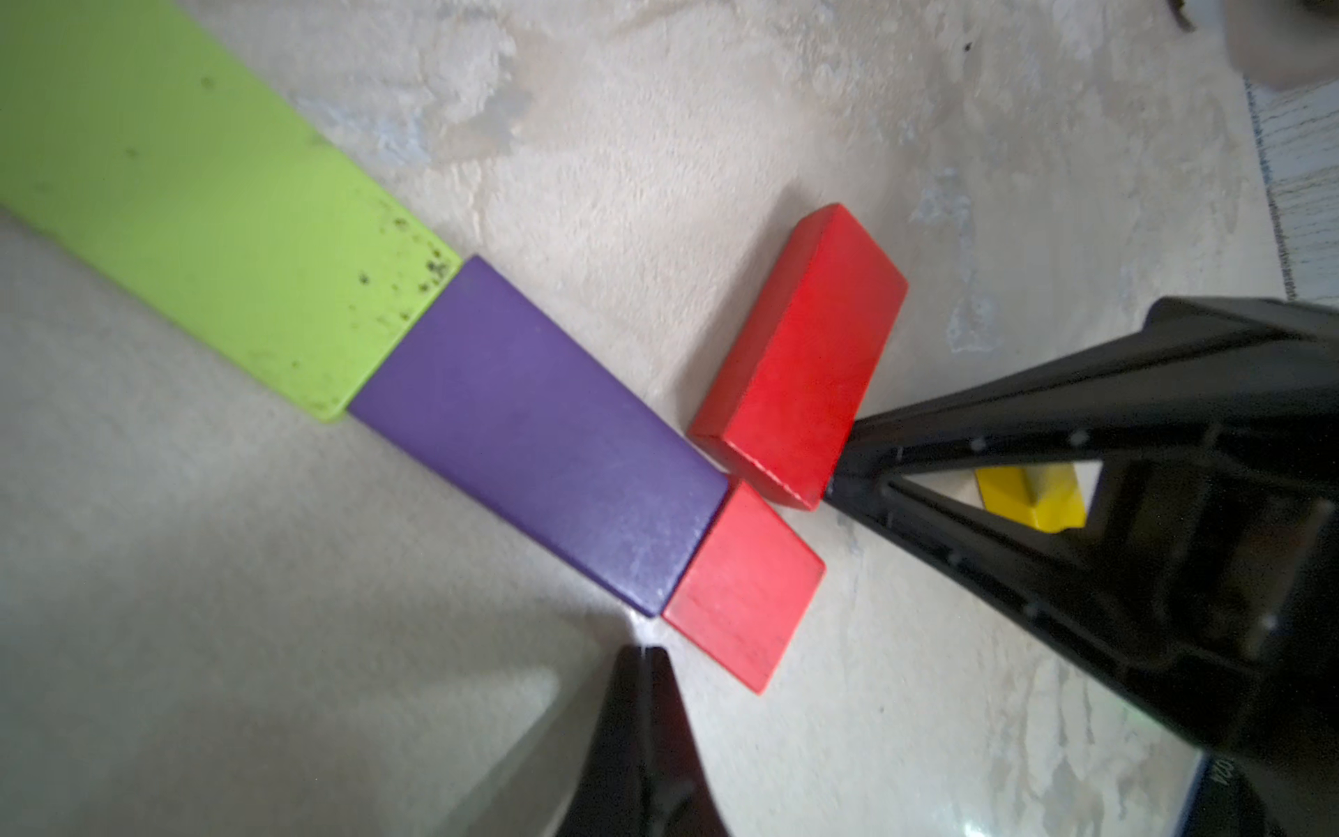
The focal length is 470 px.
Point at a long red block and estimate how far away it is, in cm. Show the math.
Location: (797, 356)
Endpoints: (746, 321), (869, 386)
Span in the image = sqrt((869 - 746)^2 + (386 - 321)^2) = 139 px
Physical span: about 3.3 cm
Depth = focal length * physical span / span in the image = 470 * 3.3 / 139 = 11.2 cm
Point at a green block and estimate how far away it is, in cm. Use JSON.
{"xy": [210, 217], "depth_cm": 6.1}
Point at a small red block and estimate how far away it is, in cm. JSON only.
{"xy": [743, 587], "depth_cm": 9.3}
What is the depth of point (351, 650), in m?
0.075
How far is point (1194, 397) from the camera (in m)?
0.078
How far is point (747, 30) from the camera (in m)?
0.115
